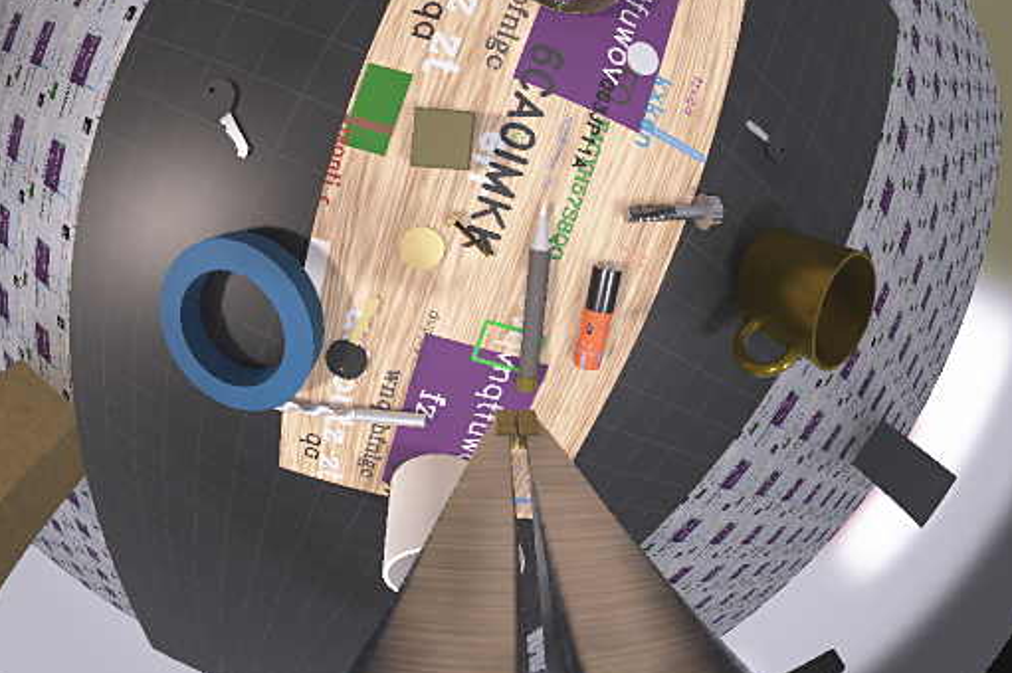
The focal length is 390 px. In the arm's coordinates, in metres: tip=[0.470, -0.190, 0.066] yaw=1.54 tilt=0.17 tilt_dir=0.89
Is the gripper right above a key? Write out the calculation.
Key: pixel (351, 349)
Going straight down, the gripper lands at: (486, 323)
Offset right in the picture ≈ -0.085 m
Offset up in the picture ≈ -0.014 m
Picture right, in the arm's axes = (cos(yaw), sin(yaw)) = (cos(1.54), sin(1.54)) = (0.031, 1.000)
Picture up, in the arm's axes = (-sin(yaw), cos(yaw)) = (-1.000, 0.031)
Move = offset right × picture right + offset up × picture up = -0.085 × (0.031, 1.000) + (-0.014) × (-1.000, 0.031) = (0.011, -0.085) m
Target = tip + move = (0.470, -0.190) + (0.011, -0.085) = (0.481, -0.275) m
Distance to move = √(0.011² + (-0.085)²) = 0.086 m
Lined up (within 0.02 m)? 0.086 ≥ 0.02, so no
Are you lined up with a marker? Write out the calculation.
Marker: pixel (535, 305)
Going straight down, the gripper lands at: (486, 323)
Offset right in the picture ≈ 0.028 m
Offset up in the picture ≈ 0.015 m
Picture right, in the arm's axes = (cos(yaw), sin(yaw)) = (cos(1.54), sin(1.54)) = (0.031, 1.000)
Picture up, in the arm's axes = (-sin(yaw), cos(yaw)) = (-1.000, 0.031)
Move = offset right × picture right + offset up × picture up = 0.028 × (0.031, 1.000) + 0.015 × (-1.000, 0.031) = (-0.014, 0.028) m
Target = tip + move = (0.470, -0.190) + (-0.014, 0.028) = (0.456, -0.162) m
Distance to move = √((-0.014)² + 0.028²) = 0.031 m
Lined up (within 0.02 m)? 0.031 ≥ 0.02, so no
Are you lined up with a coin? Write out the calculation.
Coin: pixel (422, 248)
Going straight down, the gripper lands at: (486, 323)
Offset right in the picture ≈ -0.036 m
Offset up in the picture ≈ 0.048 m
Picture right, in the arm's axes = (cos(yaw), sin(yaw)) = (cos(1.54), sin(1.54)) = (0.031, 1.000)
Picture up, in the arm's axes = (-sin(yaw), cos(yaw)) = (-1.000, 0.031)
Move = offset right × picture right + offset up × picture up = -0.036 × (0.031, 1.000) + 0.048 × (-1.000, 0.031) = (-0.049, -0.035) m
Target = tip + move = (0.470, -0.190) + (-0.049, -0.035) = (0.421, -0.225) m
Distance to move = √((-0.049)² + (-0.035)²) = 0.060 m
Lined up (within 0.02 m)? 0.060 ≥ 0.02, so no
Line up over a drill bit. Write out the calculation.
Drill bit: pixel (359, 414)
Going straight down, the gripper lands at: (486, 323)
Offset right in the picture ≈ -0.084 m
Offset up in the picture ≈ -0.060 m
Picture right, in the arm's axes = (cos(yaw), sin(yaw)) = (cos(1.54), sin(1.54)) = (0.031, 1.000)
Picture up, in the arm's axes = (-sin(yaw), cos(yaw)) = (-1.000, 0.031)
Move = offset right × picture right + offset up × picture up = -0.084 × (0.031, 1.000) + (-0.060) × (-1.000, 0.031) = (0.057, -0.086) m
Target = tip + move = (0.470, -0.190) + (0.057, -0.086) = (0.527, -0.276) m
Distance to move = √(0.057² + (-0.086)²) = 0.103 m
Lined up already (within 0.02 m)? 0.103 ≥ 0.02, so no
